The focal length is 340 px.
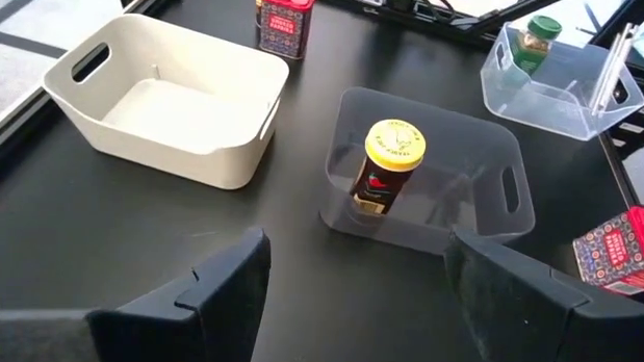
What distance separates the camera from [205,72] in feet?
1.32

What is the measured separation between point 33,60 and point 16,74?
101mm

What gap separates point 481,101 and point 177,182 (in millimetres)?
464

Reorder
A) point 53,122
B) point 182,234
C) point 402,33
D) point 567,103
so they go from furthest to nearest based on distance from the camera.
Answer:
1. point 402,33
2. point 567,103
3. point 53,122
4. point 182,234

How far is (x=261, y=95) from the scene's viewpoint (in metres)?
0.41

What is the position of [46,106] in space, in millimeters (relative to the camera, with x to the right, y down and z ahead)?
(-299, -81, 366)

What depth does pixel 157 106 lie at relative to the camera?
15.98 inches

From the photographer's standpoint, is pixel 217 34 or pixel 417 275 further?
pixel 217 34

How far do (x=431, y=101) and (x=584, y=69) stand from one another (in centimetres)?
32.5

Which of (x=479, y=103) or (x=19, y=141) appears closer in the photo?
(x=19, y=141)

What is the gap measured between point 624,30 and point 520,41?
0.754ft

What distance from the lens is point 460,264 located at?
3.66 inches

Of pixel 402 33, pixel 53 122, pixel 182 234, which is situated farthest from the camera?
pixel 402 33

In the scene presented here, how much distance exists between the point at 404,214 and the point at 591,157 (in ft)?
1.13

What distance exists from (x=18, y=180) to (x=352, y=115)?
0.34m

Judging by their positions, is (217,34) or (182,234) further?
(217,34)

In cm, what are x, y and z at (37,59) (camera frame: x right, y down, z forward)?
(-122.1, -52.1, 145.3)

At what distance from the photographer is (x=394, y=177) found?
11.22 inches

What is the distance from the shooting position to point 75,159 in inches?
13.79

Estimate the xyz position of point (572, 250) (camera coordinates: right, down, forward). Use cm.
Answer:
(29.9, 8.3, 39.3)

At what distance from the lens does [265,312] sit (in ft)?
0.97

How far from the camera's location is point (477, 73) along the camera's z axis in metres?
0.58

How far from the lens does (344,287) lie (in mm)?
321
